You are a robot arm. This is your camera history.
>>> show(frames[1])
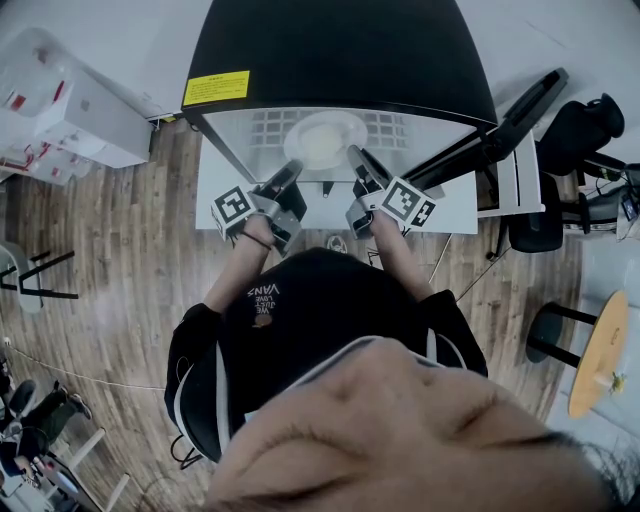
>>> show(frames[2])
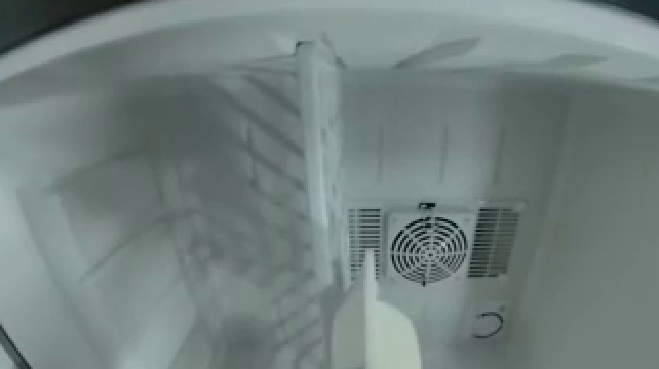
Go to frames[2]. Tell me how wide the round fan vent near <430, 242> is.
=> 82 millimeters
